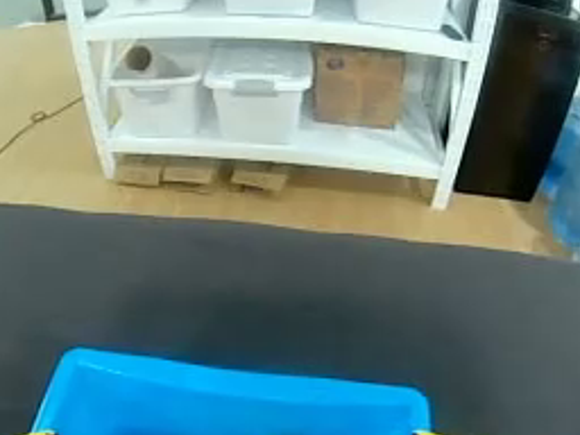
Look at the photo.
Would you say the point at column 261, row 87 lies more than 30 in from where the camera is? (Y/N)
Y
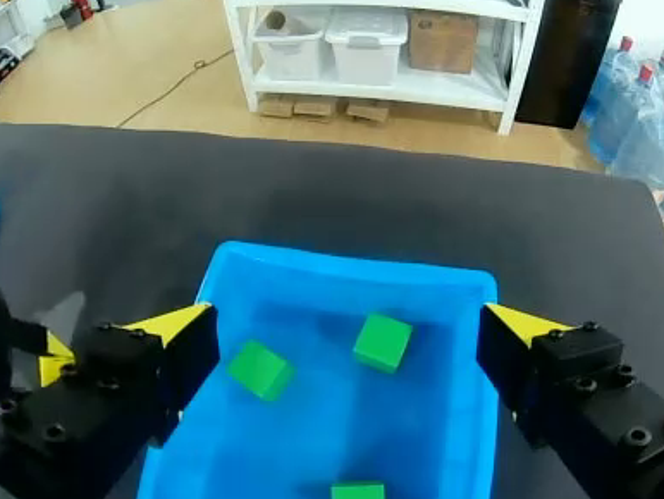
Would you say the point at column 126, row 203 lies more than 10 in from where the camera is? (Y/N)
Y
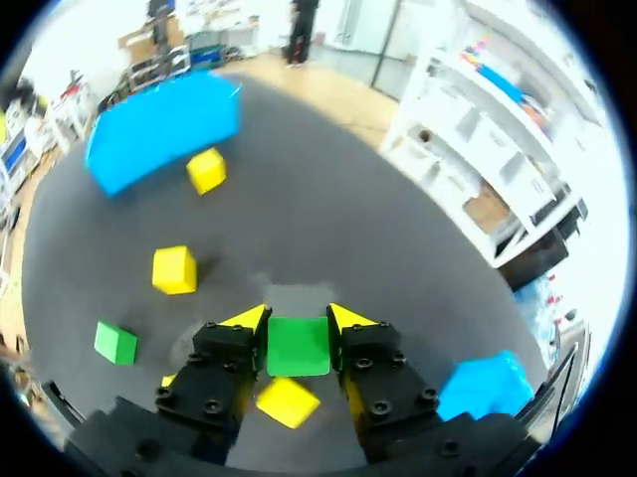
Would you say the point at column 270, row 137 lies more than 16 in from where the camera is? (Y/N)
N
